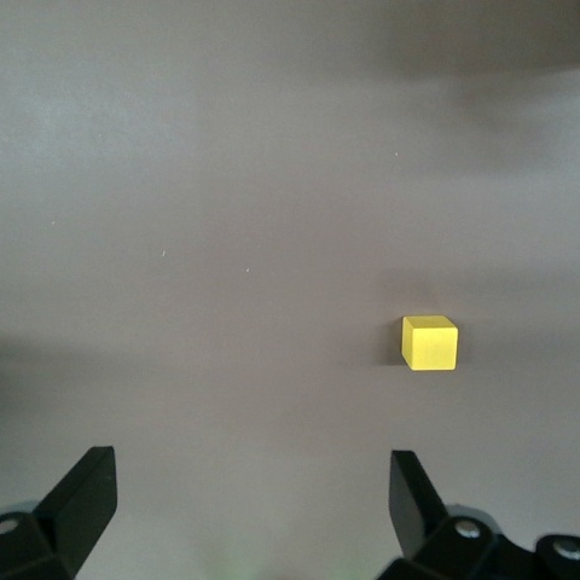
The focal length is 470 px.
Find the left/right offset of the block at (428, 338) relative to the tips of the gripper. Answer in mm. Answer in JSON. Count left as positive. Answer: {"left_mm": -168}
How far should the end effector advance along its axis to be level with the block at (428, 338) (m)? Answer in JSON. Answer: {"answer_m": 0.346}
